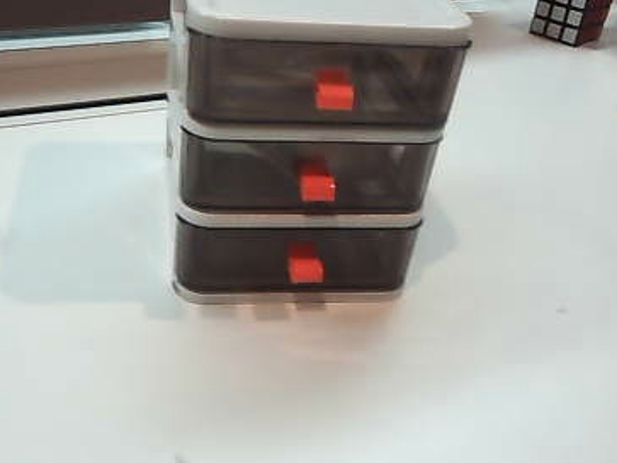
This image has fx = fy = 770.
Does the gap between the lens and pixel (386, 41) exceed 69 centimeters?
no
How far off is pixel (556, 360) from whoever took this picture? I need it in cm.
41.3 centimeters
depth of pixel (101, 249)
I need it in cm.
43.9 centimeters
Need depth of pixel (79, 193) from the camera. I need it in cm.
48.6 centimeters
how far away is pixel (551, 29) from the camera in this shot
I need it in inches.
35.5 inches
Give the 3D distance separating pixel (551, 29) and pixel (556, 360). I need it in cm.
59.1 centimeters
